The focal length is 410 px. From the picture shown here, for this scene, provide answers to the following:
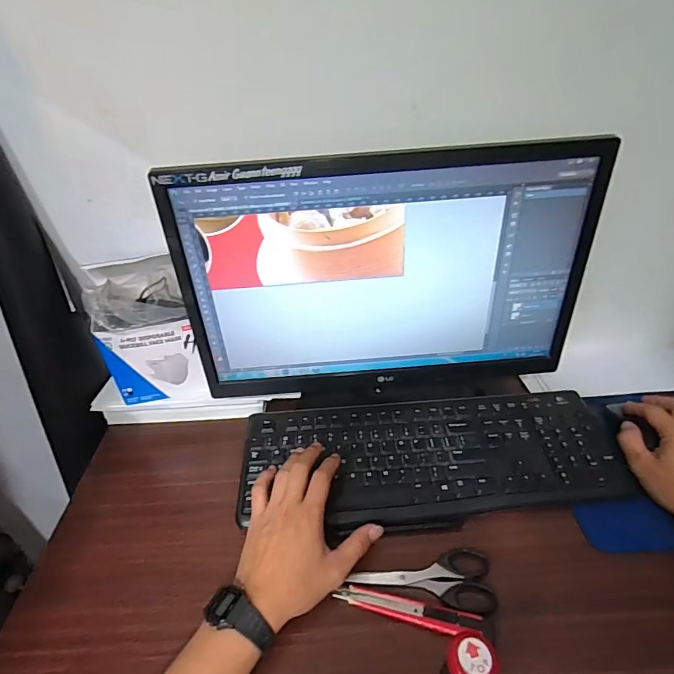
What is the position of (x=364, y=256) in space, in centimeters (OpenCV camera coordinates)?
(2.8, -8.4, 43.3)

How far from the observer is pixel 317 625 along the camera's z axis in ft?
1.247

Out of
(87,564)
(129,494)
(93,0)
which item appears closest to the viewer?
(93,0)

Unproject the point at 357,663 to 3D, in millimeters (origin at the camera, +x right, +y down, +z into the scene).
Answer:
(17, 282, 357)

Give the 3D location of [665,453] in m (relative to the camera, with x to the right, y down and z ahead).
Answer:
(0.356, 0.126, 0.448)

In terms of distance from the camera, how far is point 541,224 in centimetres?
42.5

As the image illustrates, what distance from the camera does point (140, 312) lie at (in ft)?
1.590

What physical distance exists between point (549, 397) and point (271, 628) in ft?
1.416

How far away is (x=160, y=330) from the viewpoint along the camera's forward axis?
0.496 metres

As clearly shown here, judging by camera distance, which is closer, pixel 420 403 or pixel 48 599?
pixel 48 599

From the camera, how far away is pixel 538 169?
0.394 metres

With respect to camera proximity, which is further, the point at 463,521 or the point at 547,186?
the point at 463,521

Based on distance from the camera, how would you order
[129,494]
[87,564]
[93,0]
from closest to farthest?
1. [93,0]
2. [87,564]
3. [129,494]

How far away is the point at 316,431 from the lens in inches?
20.80

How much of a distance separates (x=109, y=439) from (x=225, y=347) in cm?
24.7

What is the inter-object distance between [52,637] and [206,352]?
30.1cm

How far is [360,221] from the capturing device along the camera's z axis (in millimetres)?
412

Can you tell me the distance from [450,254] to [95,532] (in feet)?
1.635

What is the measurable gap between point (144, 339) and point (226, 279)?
0.484 ft

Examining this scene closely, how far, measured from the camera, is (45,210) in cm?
50.1

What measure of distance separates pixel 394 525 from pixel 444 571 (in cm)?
6.5

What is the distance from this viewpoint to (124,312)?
0.479 metres

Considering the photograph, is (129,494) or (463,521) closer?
(463,521)
